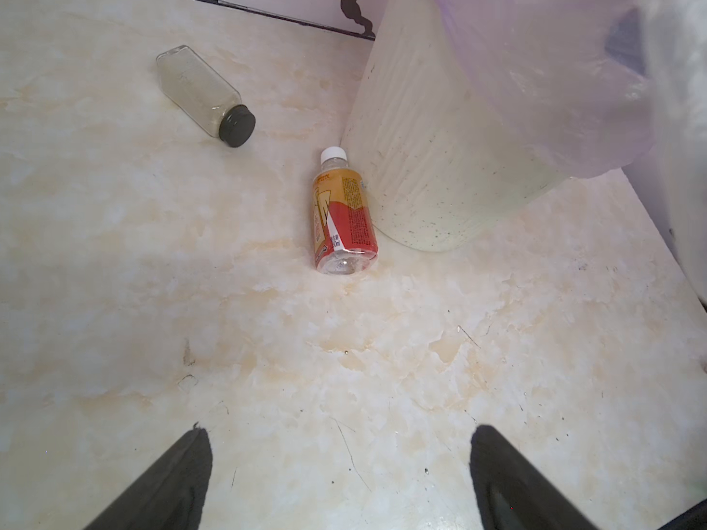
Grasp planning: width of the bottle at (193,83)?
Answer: Approximately 0.052 m
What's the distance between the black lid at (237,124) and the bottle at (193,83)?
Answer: Approximately 0.059 m
